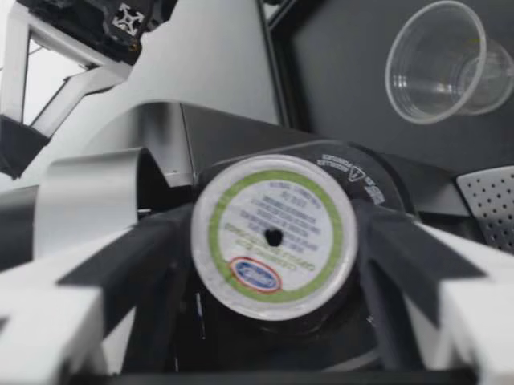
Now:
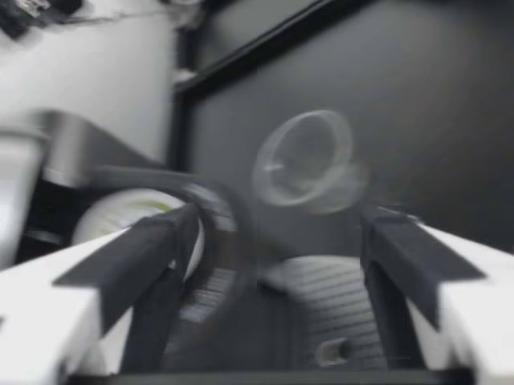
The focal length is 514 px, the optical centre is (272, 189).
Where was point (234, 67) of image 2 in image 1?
out of view
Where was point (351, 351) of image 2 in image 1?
out of view
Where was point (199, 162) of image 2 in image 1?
[317, 97]
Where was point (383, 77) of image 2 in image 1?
out of view
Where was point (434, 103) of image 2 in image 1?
out of view
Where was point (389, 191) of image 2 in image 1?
out of view
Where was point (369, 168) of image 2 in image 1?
out of view
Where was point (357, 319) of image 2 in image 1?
out of view
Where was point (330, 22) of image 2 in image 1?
out of view
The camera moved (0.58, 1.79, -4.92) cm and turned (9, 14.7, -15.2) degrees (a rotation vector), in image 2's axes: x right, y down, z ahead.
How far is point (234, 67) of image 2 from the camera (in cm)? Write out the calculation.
Match in image 1: out of view, so can't triangulate
Depth by eye ≈ 70.7 cm
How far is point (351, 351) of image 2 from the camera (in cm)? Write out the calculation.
Match in image 1: out of view, so can't triangulate
Depth by eye ≈ 40.9 cm
